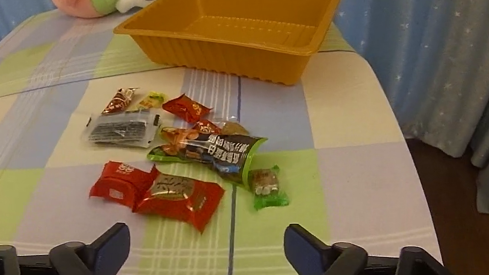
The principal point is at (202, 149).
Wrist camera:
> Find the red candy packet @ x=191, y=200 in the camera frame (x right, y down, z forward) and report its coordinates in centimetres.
(-1.1, 3.7, 24.7)
